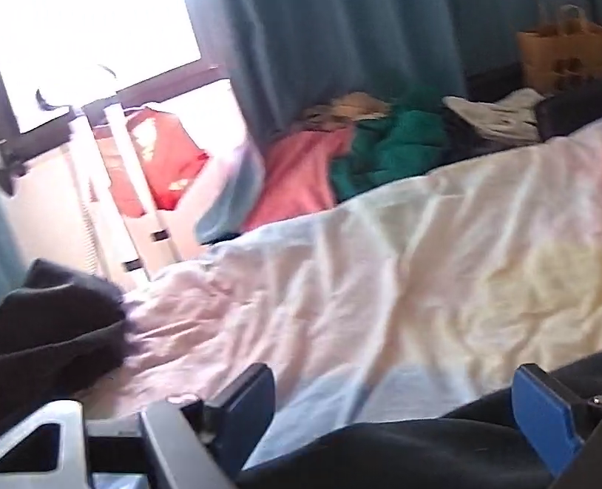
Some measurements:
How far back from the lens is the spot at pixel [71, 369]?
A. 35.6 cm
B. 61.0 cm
B

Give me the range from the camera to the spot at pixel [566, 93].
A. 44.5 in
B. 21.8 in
A

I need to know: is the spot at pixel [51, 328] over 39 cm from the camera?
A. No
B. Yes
B

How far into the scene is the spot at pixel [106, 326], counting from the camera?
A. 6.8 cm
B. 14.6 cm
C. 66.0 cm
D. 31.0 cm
C

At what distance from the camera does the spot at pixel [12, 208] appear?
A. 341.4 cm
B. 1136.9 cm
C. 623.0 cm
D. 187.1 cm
D

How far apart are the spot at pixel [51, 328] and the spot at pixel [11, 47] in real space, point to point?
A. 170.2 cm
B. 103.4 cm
A

